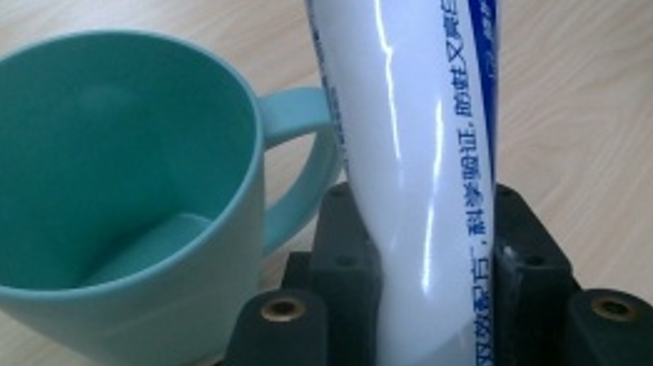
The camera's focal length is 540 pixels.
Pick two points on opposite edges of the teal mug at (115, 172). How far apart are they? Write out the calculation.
True span ~ 9.0 cm
Edge pixels: (27, 325), (190, 45)
Apparent span = sqrt((190 - 27)**2 + (325 - 45)**2) = 324 px
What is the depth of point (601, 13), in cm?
36.0
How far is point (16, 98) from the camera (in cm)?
15.7
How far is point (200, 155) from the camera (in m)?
0.205
